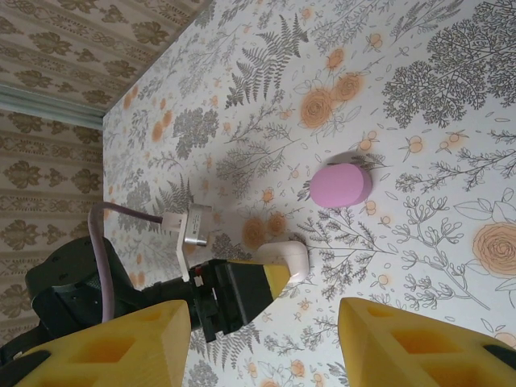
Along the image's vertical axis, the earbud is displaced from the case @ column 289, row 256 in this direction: up.
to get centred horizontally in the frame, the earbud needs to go left.
